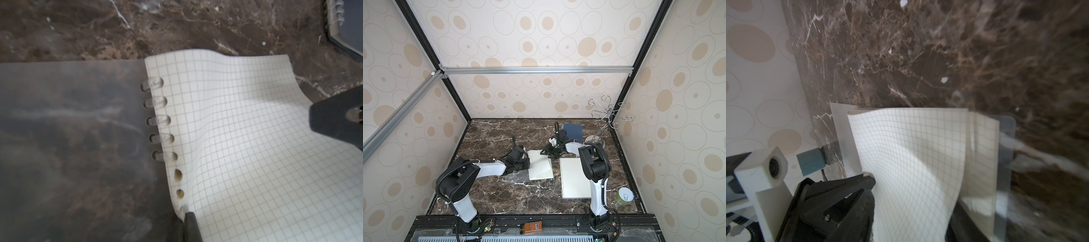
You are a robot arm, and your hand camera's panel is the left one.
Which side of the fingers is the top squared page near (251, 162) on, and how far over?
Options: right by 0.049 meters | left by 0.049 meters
right by 0.049 meters

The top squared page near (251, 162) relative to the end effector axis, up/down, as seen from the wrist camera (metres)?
Up by 0.019 meters

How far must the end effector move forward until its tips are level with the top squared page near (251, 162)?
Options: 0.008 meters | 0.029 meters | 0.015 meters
0.029 meters

